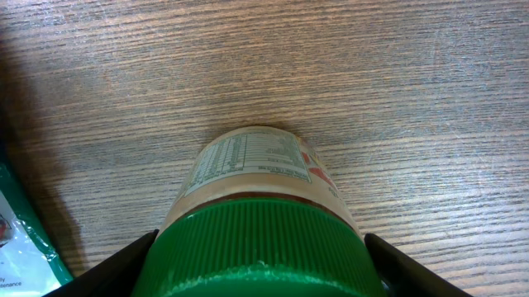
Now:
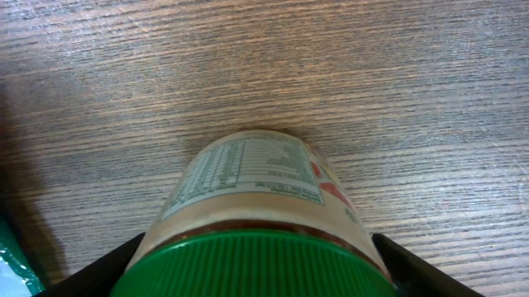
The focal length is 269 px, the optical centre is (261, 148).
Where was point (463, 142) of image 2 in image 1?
[431, 134]
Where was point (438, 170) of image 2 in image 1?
[411, 158]
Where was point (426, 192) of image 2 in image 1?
[401, 178]
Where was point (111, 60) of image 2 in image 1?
[129, 61]
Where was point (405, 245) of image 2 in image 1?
[385, 226]
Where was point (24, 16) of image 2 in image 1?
[55, 22]
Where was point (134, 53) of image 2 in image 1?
[150, 55]
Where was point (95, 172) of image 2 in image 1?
[111, 159]
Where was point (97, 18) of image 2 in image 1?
[119, 24]
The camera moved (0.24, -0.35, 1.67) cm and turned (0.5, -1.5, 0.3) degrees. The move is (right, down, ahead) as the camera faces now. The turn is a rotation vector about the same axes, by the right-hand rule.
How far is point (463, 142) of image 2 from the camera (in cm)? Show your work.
In image 1: (431, 134)
Lens distortion: small
Corrected for the turn = (431, 134) rotated by (-0.5, 1.5, -0.3) degrees = (441, 135)
Shift in x = 441 − 463 = -22 px
Pixels from centre = 441 − 261 = 180 px
Depth = (focal length × move right − pixels from centre × move ahead) ÷ shift = (269 × 0.24 − 180 × 1.67) ÷ (-22) = (64.56 − 300.6) ÷ (-22) = -236.04 ÷ (-22) = 10.7 cm
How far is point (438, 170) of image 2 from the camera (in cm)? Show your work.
In image 1: (411, 158)
Lens distortion: small
Corrected for the turn = (411, 158) rotated by (-0.5, 1.5, -0.3) degrees = (420, 160)
Shift in x = 420 − 438 = -18 px
Pixels from centre = 420 − 261 = 159 px
Depth = (focal length × move right − pixels from centre × move ahead) ÷ shift = (269 × 0.24 − 159 × 1.67) ÷ (-18) = (64.56 − 265.53) ÷ (-18) = -200.97 ÷ (-18) = 11.2 cm
